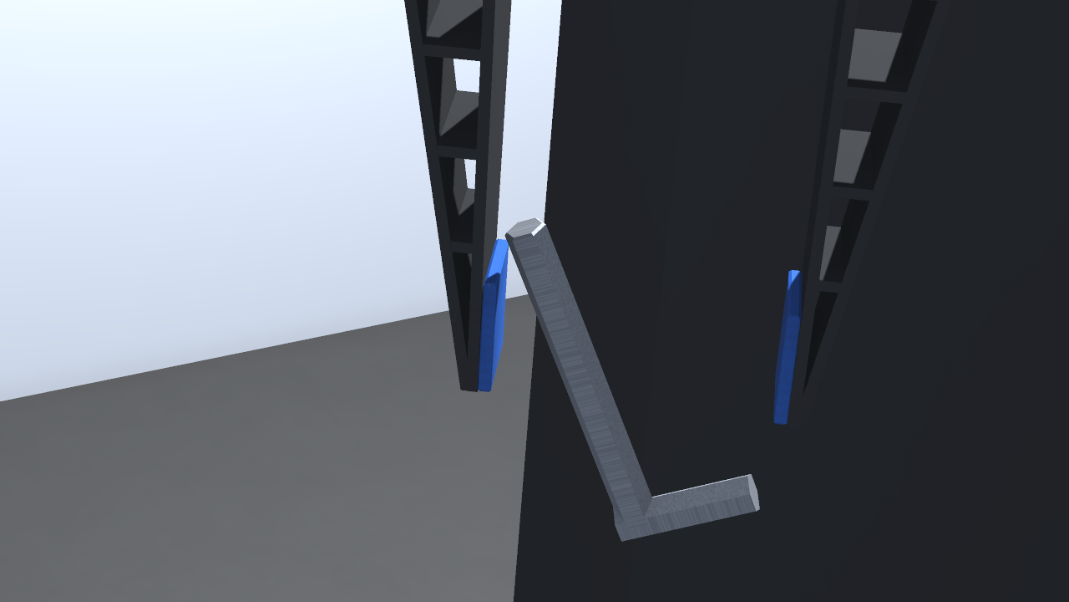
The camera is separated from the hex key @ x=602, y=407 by 400 mm.
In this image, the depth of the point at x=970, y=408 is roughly 967 mm.
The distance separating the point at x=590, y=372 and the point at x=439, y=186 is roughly 47 mm.
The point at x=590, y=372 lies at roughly 397 mm from the camera.
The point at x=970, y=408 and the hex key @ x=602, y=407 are 594 mm apart.
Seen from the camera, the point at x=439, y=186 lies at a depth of 373 mm.
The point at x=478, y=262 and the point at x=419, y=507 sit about 2063 mm from each other.
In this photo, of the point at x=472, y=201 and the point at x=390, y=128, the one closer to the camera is the point at x=472, y=201.
